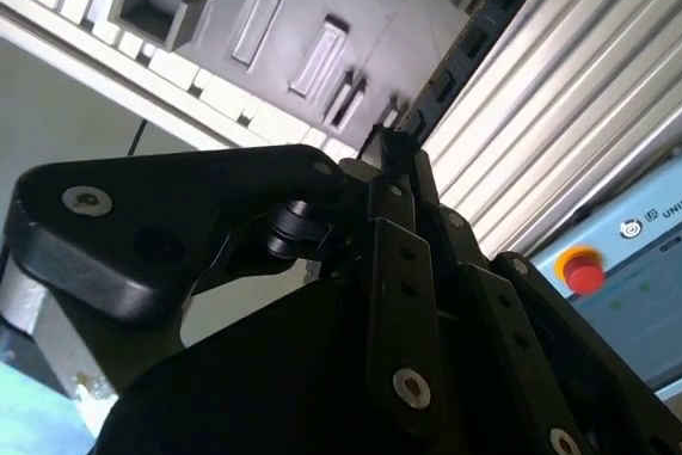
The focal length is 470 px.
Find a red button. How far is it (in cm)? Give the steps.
Pixel: (582, 272)
Opposite edges: (573, 257), (593, 292)
Span in the image = sqrt((593 - 573)^2 + (292 - 257)^2) = 40 px
Actual span ≈ 3.1 cm
Distance from the camera = focal length * actual span / span in the image = 470 * 3.1 / 40 = 36.4 cm
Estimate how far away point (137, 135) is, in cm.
35.8
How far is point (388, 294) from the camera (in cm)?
7.8
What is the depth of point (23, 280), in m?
0.066
